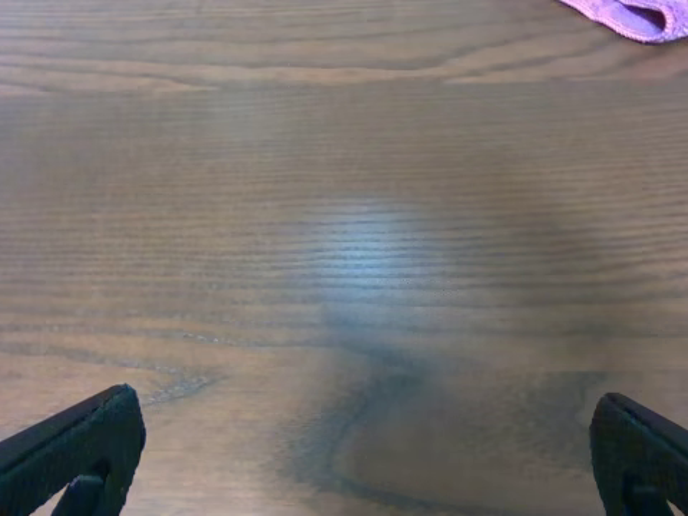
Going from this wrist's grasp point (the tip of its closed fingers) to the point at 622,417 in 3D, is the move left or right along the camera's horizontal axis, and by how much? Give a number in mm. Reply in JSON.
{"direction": "right", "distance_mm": 46}

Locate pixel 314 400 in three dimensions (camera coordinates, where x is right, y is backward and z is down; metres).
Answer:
(-0.012, -0.190, 0.058)

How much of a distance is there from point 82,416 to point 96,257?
17.2cm

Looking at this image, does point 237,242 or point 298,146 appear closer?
point 237,242

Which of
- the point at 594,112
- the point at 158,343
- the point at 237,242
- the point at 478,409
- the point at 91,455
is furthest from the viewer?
the point at 594,112

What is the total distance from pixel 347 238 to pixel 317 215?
0.021 meters

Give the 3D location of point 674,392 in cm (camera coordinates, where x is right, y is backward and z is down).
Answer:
(13.4, -18.1, 5.4)

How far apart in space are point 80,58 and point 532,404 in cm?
34.5

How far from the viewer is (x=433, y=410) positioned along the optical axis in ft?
0.606

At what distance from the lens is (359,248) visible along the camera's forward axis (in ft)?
0.741

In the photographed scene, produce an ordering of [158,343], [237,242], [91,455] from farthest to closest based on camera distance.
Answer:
[237,242], [158,343], [91,455]

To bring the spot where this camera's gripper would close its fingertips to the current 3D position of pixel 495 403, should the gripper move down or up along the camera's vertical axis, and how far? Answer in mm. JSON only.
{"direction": "down", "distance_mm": 24}

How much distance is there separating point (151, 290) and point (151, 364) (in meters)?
0.037

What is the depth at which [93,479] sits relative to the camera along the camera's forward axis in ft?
0.274

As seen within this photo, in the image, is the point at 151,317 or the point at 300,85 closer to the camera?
the point at 151,317

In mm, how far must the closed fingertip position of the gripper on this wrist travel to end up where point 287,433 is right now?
99

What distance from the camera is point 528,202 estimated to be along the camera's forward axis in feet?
0.764

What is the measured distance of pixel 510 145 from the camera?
253 millimetres

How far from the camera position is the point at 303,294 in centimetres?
21.5

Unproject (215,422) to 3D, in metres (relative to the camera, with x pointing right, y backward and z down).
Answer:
(-0.051, -0.188, 0.066)

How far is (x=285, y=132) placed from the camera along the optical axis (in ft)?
0.883

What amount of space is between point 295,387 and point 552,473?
0.104 meters

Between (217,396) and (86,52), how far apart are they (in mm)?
263

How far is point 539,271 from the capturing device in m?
0.213

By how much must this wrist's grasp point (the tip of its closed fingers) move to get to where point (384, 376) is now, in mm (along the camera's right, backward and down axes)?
(13, -98, 15)

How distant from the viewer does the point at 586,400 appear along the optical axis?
182 millimetres

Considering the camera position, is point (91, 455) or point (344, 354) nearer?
point (91, 455)
